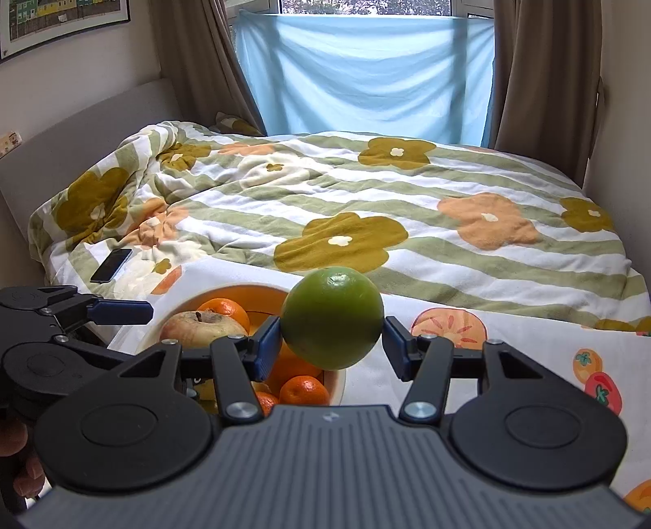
Camera-wise, pixel column 311, row 114 or pixel column 169, row 214, which is closer? Tell me briefly. That would be pixel column 169, row 214.
Camera-wise, pixel column 227, row 151 or pixel column 386, row 308, which is closer? Tell me briefly. That would be pixel column 386, row 308.
Camera-wise, pixel column 521, row 253 or pixel column 507, row 28, which is closer? Tell me briefly. That would be pixel column 521, row 253.
Camera-to-pixel column 282, row 206 range? Tell me briefly. Roughly 85 cm.
How far off is pixel column 507, row 28 from pixel column 521, row 253? Tell me briefly. Approximately 101 cm.
